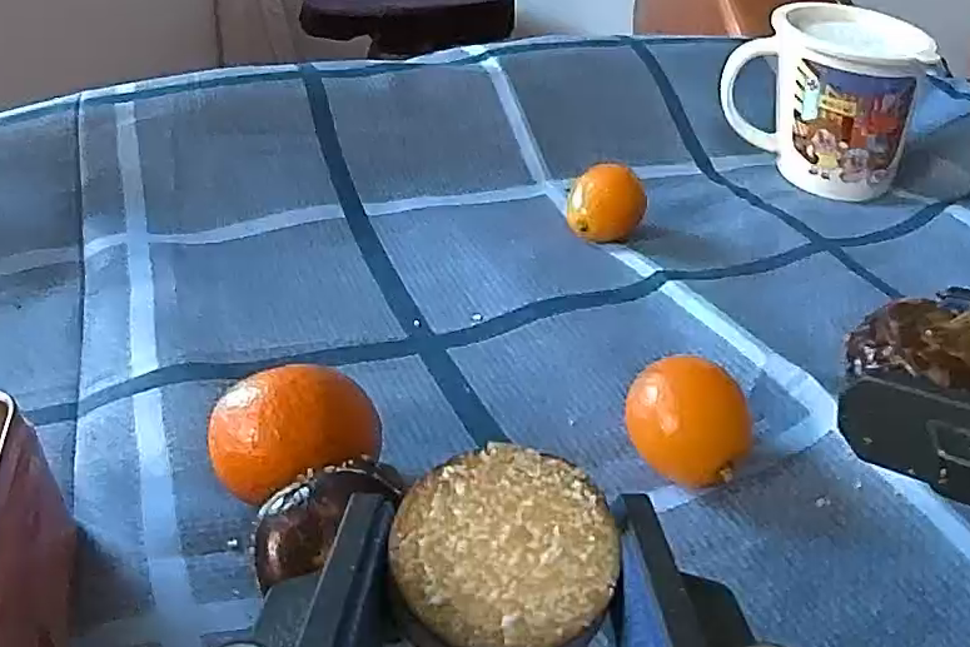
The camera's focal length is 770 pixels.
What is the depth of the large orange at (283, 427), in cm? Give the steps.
Real size ≈ 4.5 cm
Edges: (210, 457), (366, 395)
Apparent size = √((366 - 210)² + (457 - 395)²) = 168 px
Depth = focal length × real size / apparent size = 770 × 4.5 / 168 = 20.6 cm
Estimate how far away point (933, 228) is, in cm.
37.0
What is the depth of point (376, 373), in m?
0.266
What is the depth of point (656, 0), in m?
1.723
